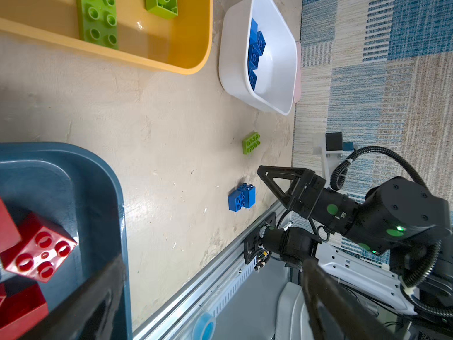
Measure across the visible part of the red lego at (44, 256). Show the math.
Actual size ≈ 3.3 cm
Edge pixels: (21, 239), (58, 267)
Size in the image = √((58 - 21)² + (267 - 239)²) = 46 px
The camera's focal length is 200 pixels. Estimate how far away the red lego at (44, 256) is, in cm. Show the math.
Depth = focal length × actual size / size in the image = 200 × 3.3 / 46 = 14.3 cm
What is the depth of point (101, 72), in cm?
20.1
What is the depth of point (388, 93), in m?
0.589
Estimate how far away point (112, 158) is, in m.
0.214
